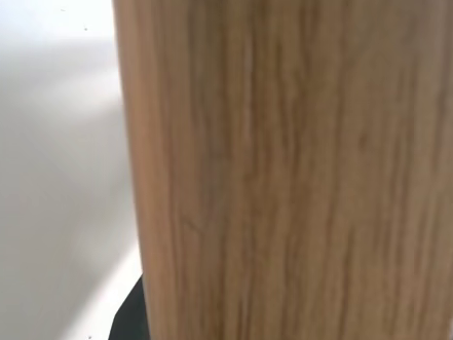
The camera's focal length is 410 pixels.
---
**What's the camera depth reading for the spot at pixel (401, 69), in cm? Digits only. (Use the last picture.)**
4.8

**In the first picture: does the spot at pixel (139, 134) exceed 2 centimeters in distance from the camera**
Yep.

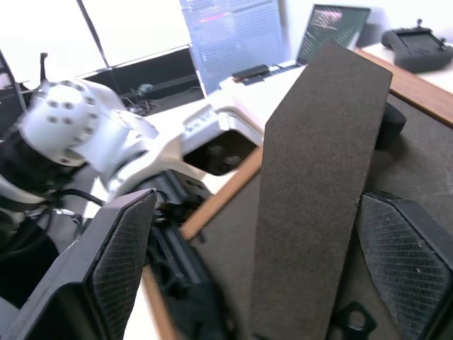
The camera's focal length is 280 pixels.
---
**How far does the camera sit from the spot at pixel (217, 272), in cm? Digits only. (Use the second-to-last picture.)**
5.6

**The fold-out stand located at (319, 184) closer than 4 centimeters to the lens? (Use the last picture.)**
Nope.

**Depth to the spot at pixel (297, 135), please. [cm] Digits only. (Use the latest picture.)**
10.4

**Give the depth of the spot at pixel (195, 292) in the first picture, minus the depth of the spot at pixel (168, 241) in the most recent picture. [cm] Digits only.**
-8.5

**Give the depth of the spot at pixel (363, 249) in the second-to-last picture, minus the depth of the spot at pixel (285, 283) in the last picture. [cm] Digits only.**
-4.4

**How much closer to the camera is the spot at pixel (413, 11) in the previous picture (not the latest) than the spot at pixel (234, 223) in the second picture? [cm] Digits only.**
9.3

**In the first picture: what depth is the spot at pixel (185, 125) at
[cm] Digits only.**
5.0

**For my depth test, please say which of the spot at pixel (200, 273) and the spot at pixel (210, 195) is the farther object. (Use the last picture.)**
spot at pixel (210, 195)

